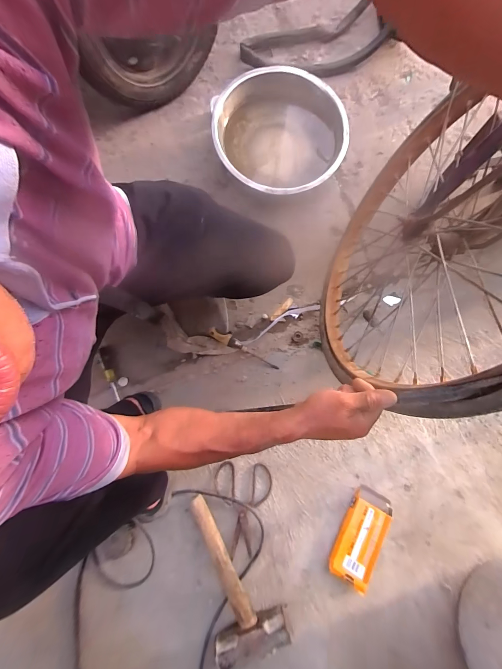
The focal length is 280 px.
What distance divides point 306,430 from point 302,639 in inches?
22.94

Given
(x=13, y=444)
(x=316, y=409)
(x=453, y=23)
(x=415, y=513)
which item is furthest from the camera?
(x=415, y=513)

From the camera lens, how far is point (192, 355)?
2.571ft

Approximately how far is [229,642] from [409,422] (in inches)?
22.32

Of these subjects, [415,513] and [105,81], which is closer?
[415,513]

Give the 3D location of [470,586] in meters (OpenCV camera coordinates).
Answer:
(0.431, 0.497, 0.548)

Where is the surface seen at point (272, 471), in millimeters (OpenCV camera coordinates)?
(50, 313, 637)

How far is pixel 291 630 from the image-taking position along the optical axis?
1.697 feet

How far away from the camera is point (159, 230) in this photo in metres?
0.49

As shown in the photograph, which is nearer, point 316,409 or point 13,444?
point 13,444

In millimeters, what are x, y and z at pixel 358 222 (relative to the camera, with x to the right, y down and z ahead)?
(259, -271, 671)

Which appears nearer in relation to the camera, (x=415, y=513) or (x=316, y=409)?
(x=316, y=409)

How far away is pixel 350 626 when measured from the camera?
60.2cm

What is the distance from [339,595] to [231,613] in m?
0.23

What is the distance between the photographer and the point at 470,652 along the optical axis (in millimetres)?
514

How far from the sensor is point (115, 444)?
33.6 cm

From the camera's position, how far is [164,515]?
61.5 centimetres

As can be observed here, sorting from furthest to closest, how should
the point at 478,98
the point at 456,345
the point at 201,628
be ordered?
the point at 456,345 → the point at 201,628 → the point at 478,98

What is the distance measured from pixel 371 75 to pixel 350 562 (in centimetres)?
139.1

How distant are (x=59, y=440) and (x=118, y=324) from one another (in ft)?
1.83

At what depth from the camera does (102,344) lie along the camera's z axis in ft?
2.55

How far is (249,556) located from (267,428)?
417 mm

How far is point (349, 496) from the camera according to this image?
618 mm
